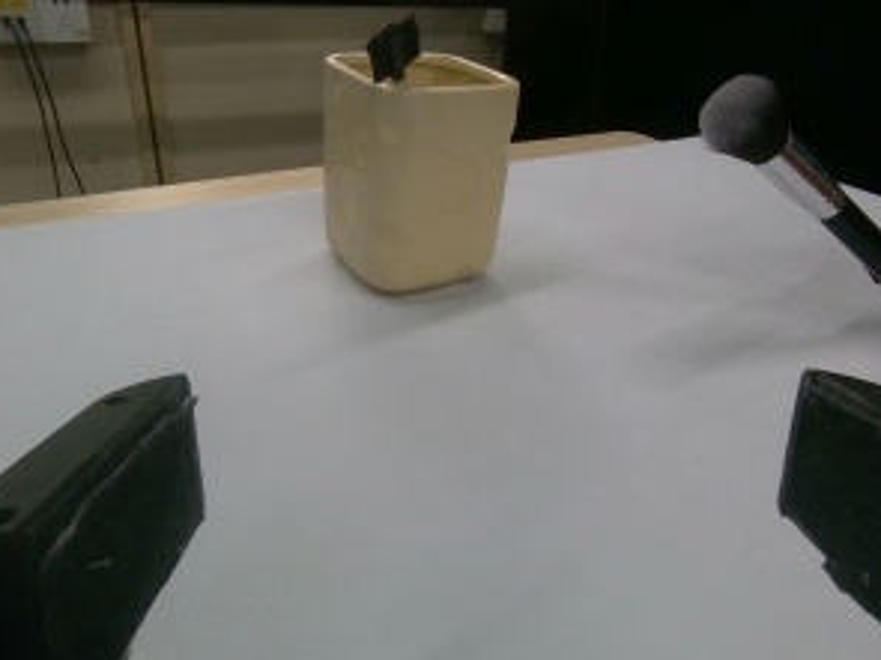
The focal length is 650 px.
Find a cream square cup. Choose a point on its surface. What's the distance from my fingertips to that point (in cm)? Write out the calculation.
Where the fingertips would meet: pixel (487, 395), depth ≈ 11.2 cm
Cream square cup: pixel (419, 129), depth ≈ 29.7 cm
Ahead = object depth − fingertip depth = 29.7 − 11.2 = 18.5 cm
Right of the fingertips ≈ -1.3 cm
Down from the fingertips ≈ -11.1 cm
Straight-line distance = √(ahead² + right² + down²) = √(18.5² + (-1.3)² + (-11.1)²) = 21.6 cm
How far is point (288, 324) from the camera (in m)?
0.32
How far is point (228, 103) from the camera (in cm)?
146.6
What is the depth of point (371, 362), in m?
0.30
